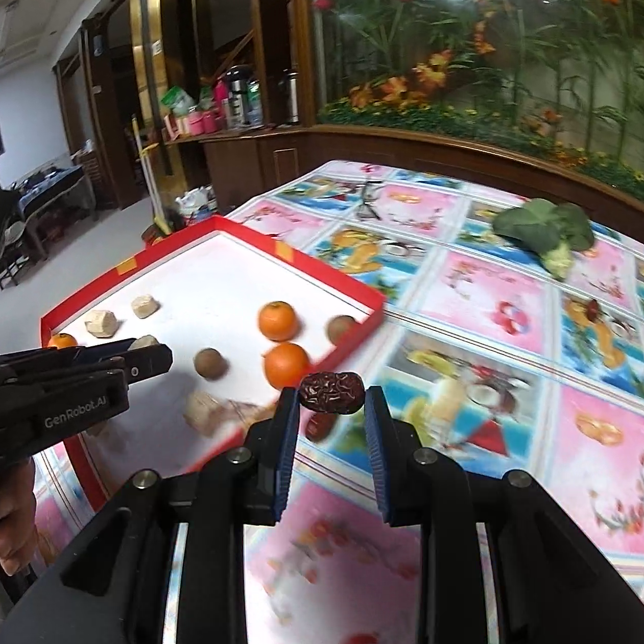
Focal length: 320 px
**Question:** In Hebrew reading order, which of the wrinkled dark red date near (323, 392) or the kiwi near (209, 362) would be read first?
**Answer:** The wrinkled dark red date.

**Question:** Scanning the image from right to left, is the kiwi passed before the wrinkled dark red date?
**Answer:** No.

